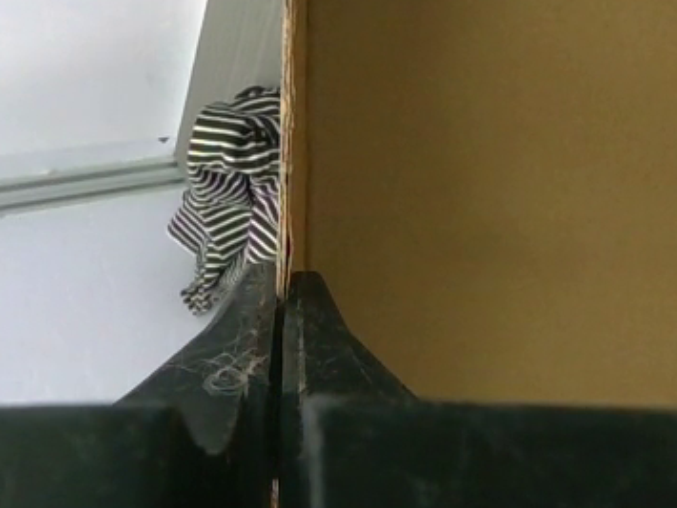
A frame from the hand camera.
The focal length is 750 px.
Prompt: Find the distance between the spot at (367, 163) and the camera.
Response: Looks like 189 millimetres.

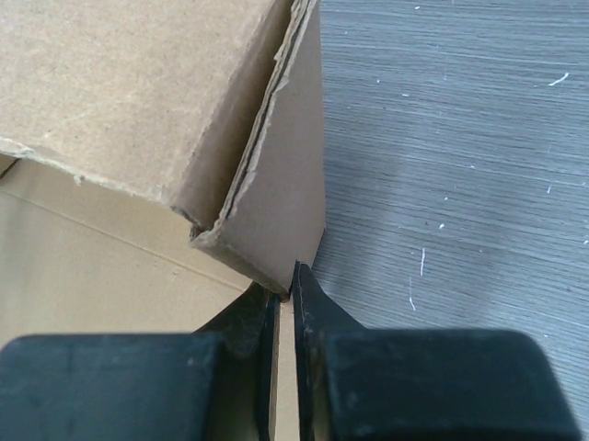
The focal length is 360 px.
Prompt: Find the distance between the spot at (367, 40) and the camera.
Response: Looks like 253 millimetres.

